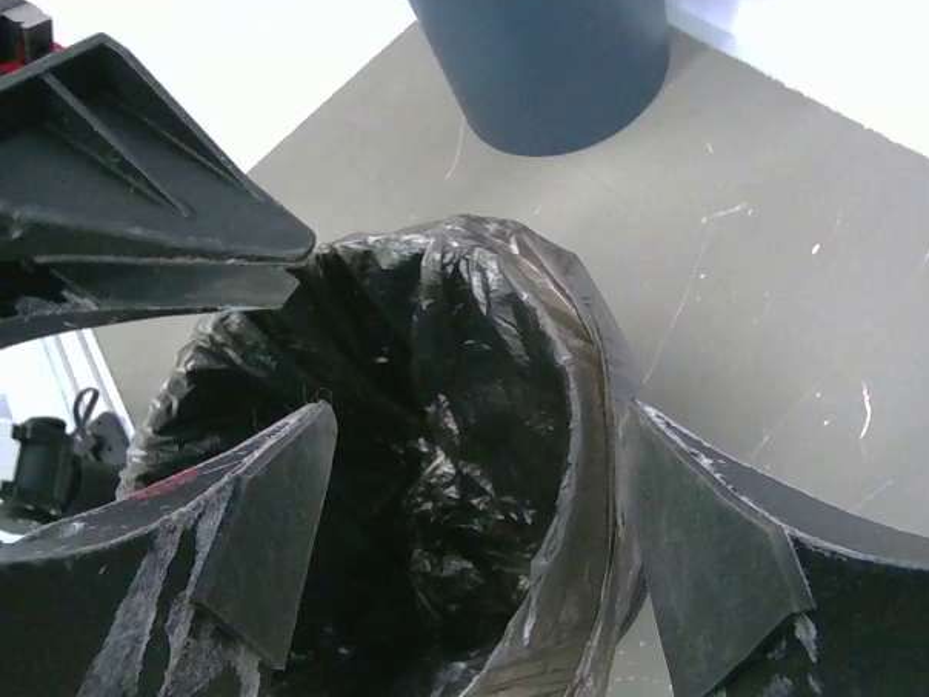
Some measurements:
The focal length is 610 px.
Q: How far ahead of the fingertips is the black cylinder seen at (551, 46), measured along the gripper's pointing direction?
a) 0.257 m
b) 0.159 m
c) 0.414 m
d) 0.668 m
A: c
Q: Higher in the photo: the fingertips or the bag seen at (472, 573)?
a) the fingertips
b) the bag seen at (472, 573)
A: a
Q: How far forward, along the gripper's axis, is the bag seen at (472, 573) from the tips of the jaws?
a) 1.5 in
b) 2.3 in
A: b
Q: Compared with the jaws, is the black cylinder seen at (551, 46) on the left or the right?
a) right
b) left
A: a
